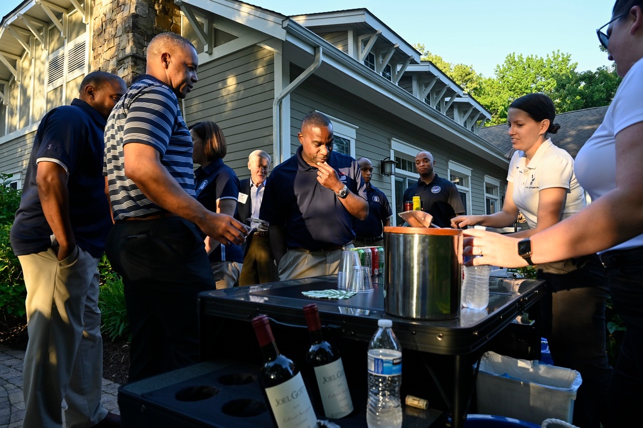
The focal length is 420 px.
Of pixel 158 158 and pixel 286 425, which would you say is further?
pixel 158 158

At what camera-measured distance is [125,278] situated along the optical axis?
6.84 ft

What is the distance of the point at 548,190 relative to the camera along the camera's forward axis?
87.7 inches

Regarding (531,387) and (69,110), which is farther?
(69,110)

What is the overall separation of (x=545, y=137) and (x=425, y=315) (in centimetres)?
183

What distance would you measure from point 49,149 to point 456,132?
34.4 feet

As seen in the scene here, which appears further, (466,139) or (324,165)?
(466,139)

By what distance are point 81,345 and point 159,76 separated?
5.71 ft

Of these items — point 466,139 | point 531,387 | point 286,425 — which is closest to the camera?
point 286,425

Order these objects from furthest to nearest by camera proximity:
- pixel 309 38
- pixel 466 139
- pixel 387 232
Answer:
pixel 466 139
pixel 309 38
pixel 387 232

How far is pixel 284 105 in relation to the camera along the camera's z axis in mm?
6832

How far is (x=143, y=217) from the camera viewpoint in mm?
2031

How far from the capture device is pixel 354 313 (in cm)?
131

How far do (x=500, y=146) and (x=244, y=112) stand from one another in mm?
16951

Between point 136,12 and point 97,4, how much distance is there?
195cm

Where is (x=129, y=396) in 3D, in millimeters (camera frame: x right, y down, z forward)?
(-600, 568, 1323)

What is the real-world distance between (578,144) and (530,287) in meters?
21.2

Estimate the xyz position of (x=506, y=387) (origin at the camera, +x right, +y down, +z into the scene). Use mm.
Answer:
(773, 722, 1769)

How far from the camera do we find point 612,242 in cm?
122

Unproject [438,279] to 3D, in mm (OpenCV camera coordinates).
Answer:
(326, 183, 1182)

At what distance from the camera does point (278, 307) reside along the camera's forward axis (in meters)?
1.42

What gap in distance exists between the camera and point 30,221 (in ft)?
8.14

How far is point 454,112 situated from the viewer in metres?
15.6
